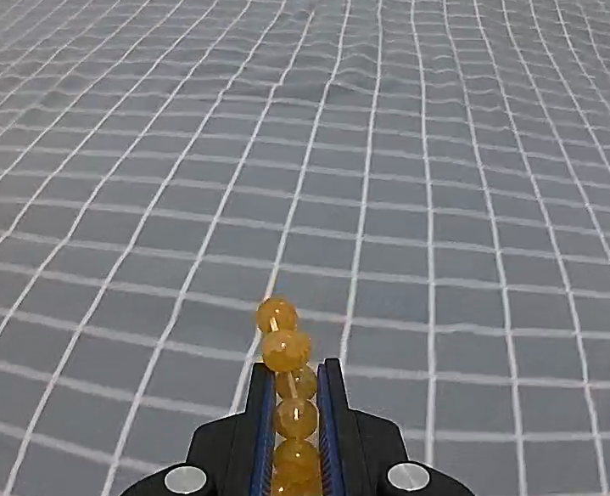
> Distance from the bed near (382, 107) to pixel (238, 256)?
Best guess: 24.9cm.
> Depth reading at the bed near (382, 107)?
Estimated at 50.1cm.
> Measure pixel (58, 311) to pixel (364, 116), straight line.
I get 32.7cm.
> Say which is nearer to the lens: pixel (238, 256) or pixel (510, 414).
Pixel (510, 414).
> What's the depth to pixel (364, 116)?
It's 48.5cm away.
